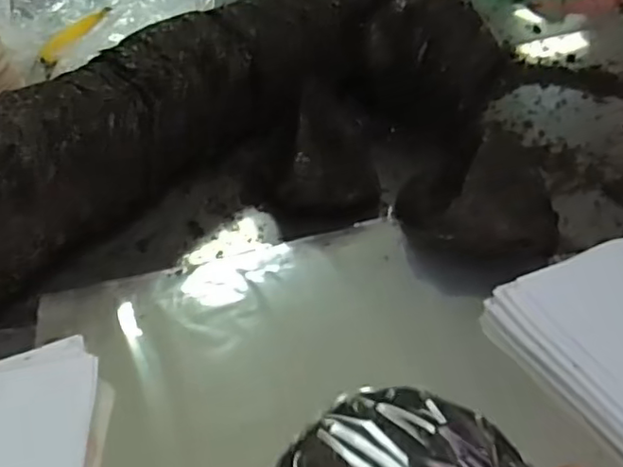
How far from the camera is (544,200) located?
2.444 ft

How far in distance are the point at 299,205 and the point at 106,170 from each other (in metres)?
0.225

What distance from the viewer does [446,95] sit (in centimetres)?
81.2

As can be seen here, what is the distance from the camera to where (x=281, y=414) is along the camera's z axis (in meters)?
0.542

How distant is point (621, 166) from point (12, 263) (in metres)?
0.732

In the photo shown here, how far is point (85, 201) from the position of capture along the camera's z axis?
643 millimetres

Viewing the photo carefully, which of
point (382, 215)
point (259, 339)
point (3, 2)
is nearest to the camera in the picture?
point (259, 339)

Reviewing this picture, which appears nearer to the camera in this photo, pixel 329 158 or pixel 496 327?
pixel 496 327

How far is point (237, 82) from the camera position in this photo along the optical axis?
0.771 meters

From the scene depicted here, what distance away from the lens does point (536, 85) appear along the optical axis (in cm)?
94.6

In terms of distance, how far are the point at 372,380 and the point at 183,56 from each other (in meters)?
0.440

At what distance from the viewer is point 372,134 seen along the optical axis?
884 millimetres

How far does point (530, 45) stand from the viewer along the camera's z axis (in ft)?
3.463

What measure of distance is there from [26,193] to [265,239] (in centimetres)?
27.7

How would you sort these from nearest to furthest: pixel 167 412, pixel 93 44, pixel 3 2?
1. pixel 167 412
2. pixel 93 44
3. pixel 3 2

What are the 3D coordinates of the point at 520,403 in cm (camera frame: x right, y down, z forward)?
(17.6, 14.6, 58.0)

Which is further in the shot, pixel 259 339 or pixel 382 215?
pixel 382 215

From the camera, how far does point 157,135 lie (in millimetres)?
694

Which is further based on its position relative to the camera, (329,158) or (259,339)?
(329,158)

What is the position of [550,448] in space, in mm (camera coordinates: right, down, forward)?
(192, 176, 558)

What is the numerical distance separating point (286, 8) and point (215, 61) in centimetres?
14.6

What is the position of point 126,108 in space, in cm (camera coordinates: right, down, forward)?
(-21.5, -14.6, 66.0)

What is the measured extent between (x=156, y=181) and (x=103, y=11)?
0.562 meters
